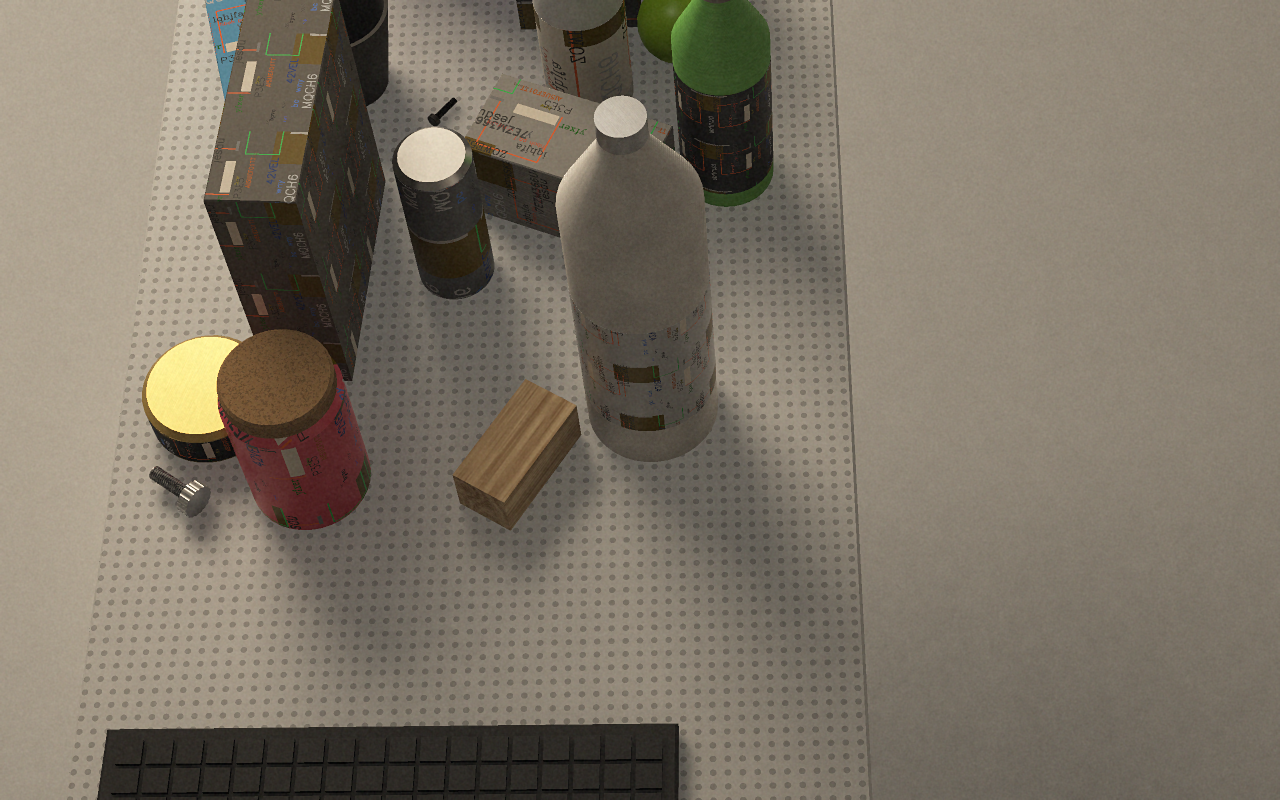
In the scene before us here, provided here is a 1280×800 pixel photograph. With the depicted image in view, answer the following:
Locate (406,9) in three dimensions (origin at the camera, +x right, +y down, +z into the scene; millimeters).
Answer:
(-177, -297, 1784)

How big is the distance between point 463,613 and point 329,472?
4.92 inches

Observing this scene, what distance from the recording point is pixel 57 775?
7.506 ft

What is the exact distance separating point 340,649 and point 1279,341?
1305 mm

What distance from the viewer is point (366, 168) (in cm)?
163.3

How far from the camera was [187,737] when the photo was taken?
1462mm

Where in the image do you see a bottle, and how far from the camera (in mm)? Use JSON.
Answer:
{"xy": [639, 288], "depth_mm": 1388}

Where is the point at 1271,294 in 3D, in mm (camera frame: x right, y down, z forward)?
(669, -112, 2490)

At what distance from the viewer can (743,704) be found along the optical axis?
4.808 feet

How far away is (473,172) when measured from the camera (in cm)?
154.8

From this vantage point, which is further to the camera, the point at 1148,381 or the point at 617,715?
the point at 1148,381

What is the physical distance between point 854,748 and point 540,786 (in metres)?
0.19

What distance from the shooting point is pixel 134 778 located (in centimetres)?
144.7

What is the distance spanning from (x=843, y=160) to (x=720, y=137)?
3.403 feet

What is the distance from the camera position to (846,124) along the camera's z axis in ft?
8.68

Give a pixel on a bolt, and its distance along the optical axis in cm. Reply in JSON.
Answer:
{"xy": [441, 112], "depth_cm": 172.1}

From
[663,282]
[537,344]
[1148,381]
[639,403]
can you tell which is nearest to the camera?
[663,282]

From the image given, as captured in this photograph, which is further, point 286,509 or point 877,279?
point 877,279

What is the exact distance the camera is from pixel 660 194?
1350mm
